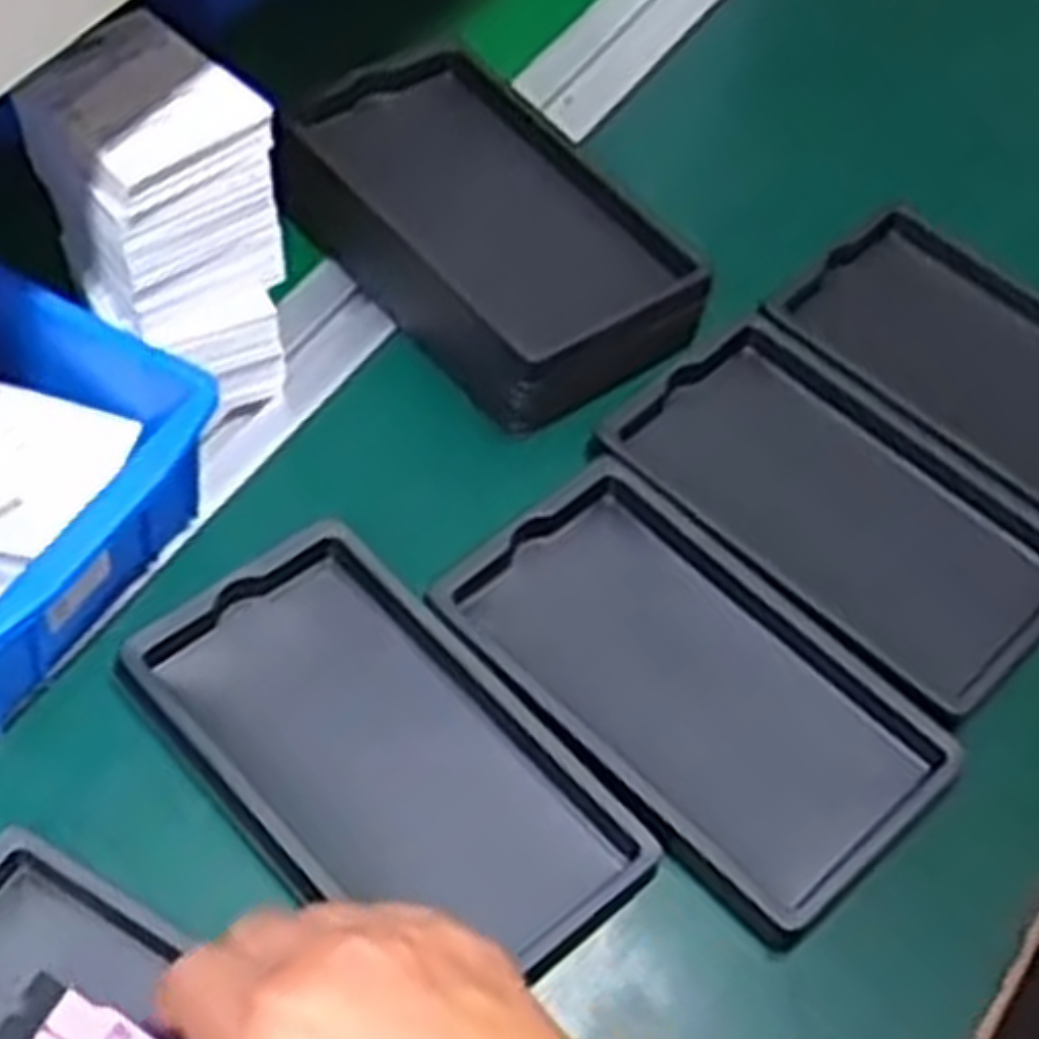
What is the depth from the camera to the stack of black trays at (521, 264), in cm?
60.4
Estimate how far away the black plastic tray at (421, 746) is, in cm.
49.3
